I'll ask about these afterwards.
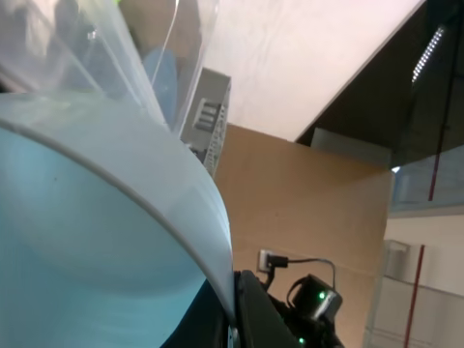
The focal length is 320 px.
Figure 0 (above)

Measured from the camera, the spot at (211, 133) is sixty centimetres away.
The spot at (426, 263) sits two hundred forty-four centimetres from the camera.
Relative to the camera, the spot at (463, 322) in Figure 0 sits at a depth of two hundred thirty-one centimetres.
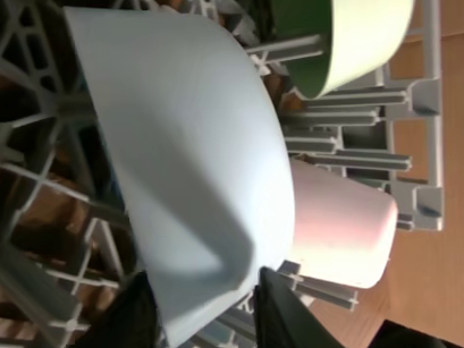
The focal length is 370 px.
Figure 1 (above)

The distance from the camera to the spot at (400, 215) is thirty-six centimetres.
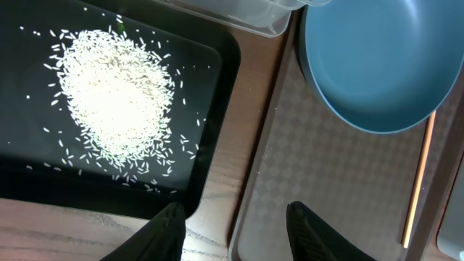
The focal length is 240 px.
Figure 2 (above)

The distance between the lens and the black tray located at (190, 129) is twenty-five centimetres.
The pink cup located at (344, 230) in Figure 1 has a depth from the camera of twenty-two centimetres.
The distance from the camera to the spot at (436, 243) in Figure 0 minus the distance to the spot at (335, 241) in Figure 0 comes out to ninety-five centimetres.
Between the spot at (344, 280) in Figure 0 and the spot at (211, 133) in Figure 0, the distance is eighty-three centimetres.
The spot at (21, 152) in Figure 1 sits sixteen centimetres from the camera.
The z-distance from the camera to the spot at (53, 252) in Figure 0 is fifteen centimetres.
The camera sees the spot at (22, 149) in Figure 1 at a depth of sixteen centimetres.
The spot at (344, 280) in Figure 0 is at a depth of one hundred fourteen centimetres.
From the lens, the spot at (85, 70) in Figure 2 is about twenty-two centimetres away.
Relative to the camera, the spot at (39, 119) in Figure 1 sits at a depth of sixteen centimetres.
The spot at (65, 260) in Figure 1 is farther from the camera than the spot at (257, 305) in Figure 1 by ten centimetres.
